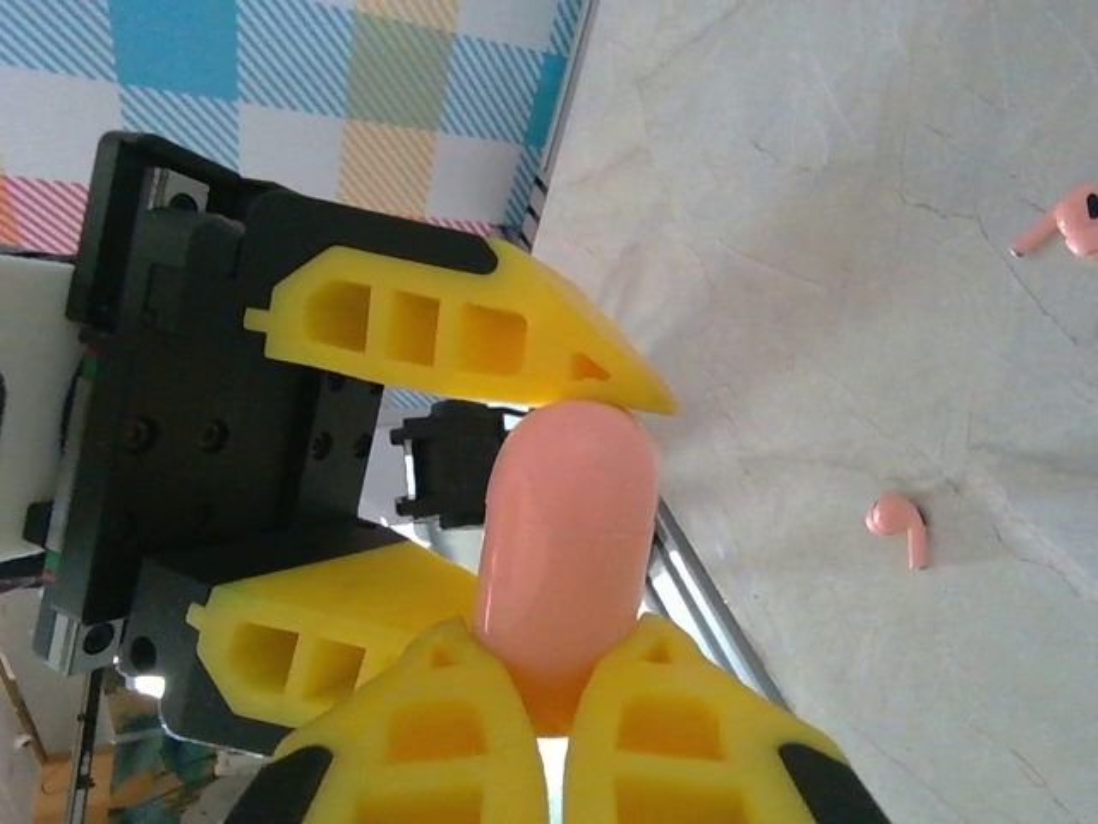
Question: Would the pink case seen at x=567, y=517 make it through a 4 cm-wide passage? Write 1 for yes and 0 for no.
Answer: 1

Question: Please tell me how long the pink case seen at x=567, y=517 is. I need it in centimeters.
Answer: around 3.8 cm

